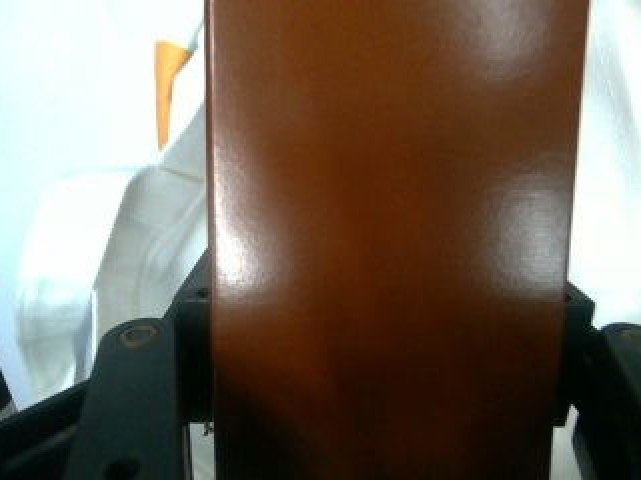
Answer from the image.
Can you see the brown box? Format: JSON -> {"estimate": true}
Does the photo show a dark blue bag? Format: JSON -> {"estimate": false}
